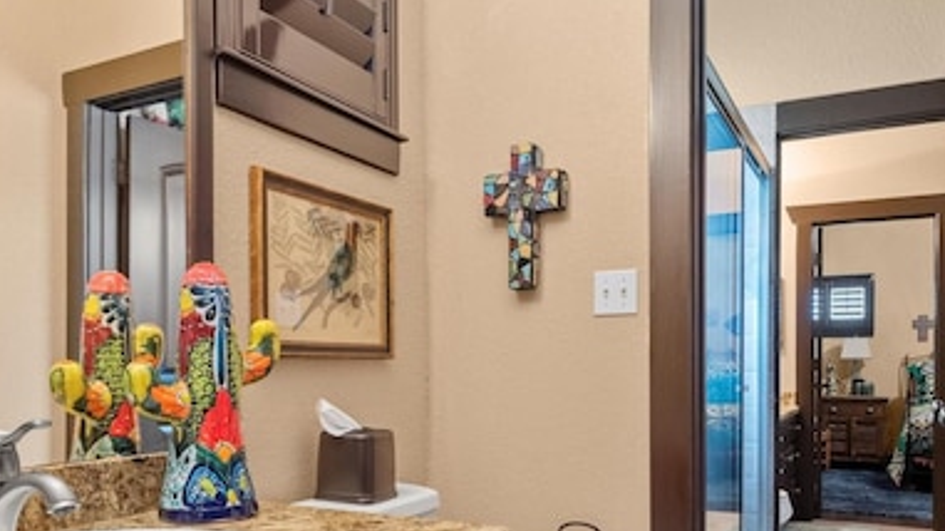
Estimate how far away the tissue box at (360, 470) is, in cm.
164.5
